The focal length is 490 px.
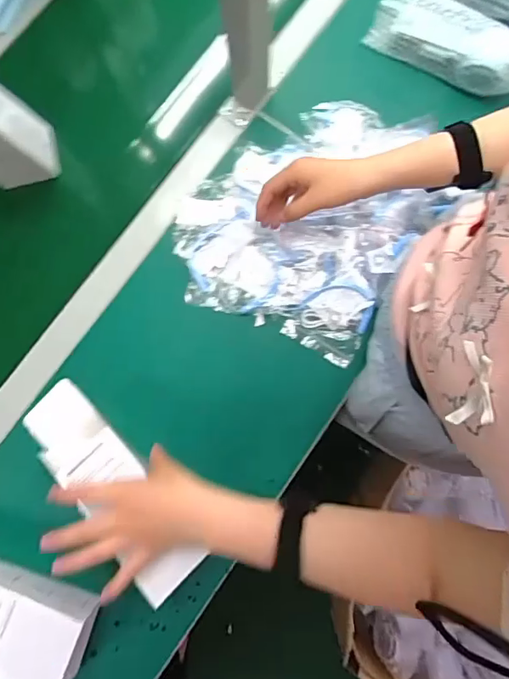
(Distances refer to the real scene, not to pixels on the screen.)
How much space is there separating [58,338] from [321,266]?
0.334 m

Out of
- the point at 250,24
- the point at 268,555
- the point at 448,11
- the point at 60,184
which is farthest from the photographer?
the point at 250,24

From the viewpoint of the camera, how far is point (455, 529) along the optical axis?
0.412m

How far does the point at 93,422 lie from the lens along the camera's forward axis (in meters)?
0.572

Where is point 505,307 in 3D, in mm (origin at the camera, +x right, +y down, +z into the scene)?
(133, -19, 263)

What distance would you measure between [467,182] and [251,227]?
0.817 ft

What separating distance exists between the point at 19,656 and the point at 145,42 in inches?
35.57

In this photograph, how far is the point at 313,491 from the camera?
0.963 meters

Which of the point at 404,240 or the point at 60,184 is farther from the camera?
the point at 60,184

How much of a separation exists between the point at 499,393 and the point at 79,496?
389 millimetres

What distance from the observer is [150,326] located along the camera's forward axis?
23.51 inches

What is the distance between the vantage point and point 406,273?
1.580 ft

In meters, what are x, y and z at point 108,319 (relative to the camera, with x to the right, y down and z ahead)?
(-0.178, -0.029, 0.592)

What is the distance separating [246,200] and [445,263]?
0.286 metres

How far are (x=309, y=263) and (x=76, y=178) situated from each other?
0.379 metres

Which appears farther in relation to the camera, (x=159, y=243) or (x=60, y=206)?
(x=60, y=206)

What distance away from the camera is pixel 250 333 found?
601mm

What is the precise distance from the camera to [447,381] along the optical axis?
0.297m

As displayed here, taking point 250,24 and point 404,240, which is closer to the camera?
point 404,240

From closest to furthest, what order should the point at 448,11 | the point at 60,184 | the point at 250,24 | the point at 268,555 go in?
the point at 268,555 → the point at 448,11 → the point at 60,184 → the point at 250,24

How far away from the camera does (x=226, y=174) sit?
57.8cm

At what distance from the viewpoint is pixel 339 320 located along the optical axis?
1.931 feet

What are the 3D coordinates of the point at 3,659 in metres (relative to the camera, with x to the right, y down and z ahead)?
(-0.237, 0.293, 0.520)
